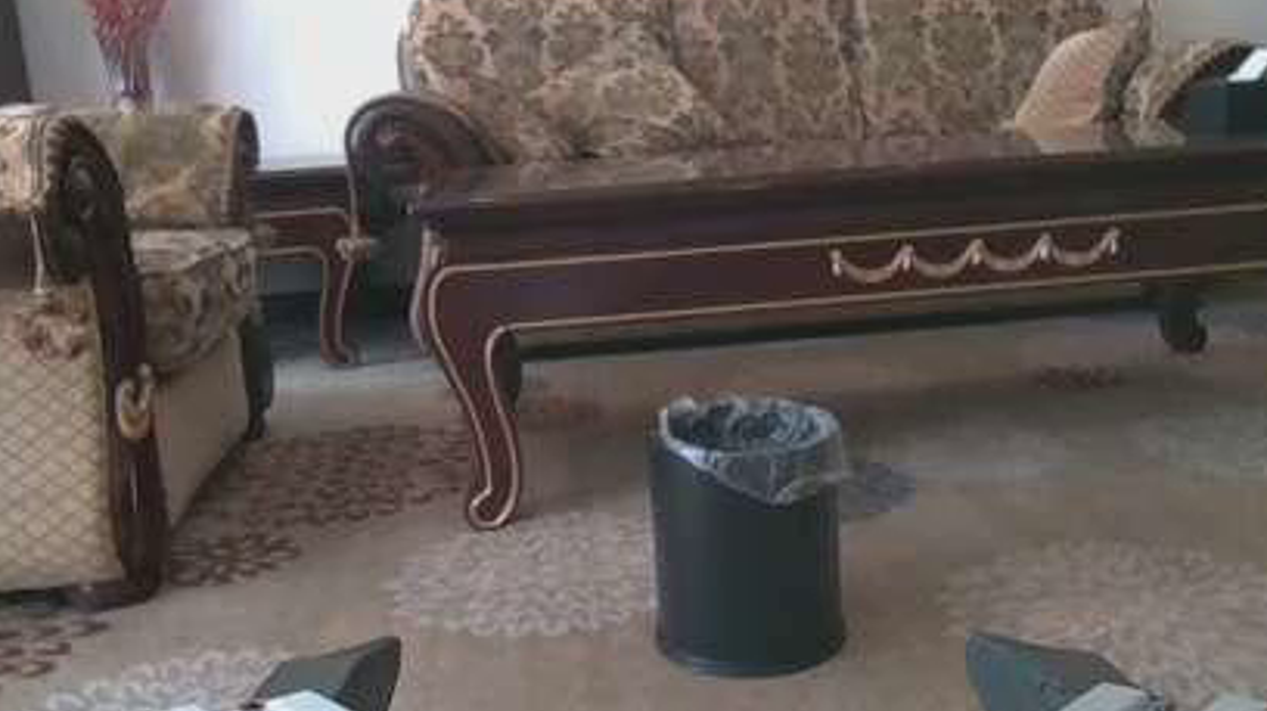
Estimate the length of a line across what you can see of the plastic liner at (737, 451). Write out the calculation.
Physical size ≈ 19.3 cm
Edges: (672, 451), (843, 451)
Size in the image = 843 − 672 = 171 px
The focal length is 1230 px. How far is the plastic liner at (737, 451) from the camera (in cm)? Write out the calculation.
Distance from the camera = focal length × physical size ÷ size in the image = 1230 × 19.3 ÷ 171 = 138.8 cm
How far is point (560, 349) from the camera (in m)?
2.914
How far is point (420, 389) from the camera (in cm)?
280.7
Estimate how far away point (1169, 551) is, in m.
1.627
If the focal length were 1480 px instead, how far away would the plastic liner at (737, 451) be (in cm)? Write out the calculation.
Distance from the camera = focal length × physical size ÷ size in the image = 1480 × 19.3 ÷ 171 = 167.0 cm
